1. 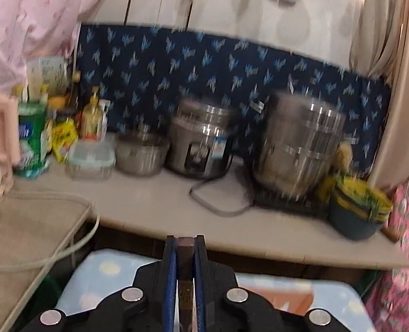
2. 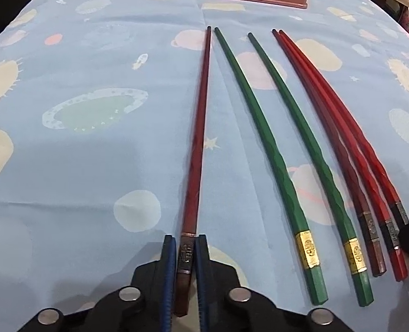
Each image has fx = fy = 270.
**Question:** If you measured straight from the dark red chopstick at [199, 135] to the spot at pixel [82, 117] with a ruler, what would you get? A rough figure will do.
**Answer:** 79 mm

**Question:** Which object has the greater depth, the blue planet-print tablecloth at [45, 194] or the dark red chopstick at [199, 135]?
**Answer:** The dark red chopstick

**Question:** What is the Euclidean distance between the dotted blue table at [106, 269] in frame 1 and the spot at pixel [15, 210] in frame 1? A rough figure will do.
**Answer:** 255 mm

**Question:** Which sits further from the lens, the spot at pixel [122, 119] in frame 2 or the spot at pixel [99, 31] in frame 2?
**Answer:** The spot at pixel [99, 31] in frame 2

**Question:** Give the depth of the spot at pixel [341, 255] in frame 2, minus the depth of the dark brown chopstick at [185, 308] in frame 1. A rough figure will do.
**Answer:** 22 mm

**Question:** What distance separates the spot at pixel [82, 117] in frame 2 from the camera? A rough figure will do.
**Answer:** 164 mm

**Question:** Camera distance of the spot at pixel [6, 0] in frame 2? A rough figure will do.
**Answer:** 355 mm

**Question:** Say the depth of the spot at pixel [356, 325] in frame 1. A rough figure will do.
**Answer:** 460 mm

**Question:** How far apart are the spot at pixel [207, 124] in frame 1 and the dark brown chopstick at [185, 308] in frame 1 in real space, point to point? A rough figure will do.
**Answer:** 775 mm

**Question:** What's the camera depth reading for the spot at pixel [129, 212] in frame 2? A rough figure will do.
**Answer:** 133 mm

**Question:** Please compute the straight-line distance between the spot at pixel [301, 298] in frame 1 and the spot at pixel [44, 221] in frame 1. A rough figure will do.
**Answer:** 529 mm

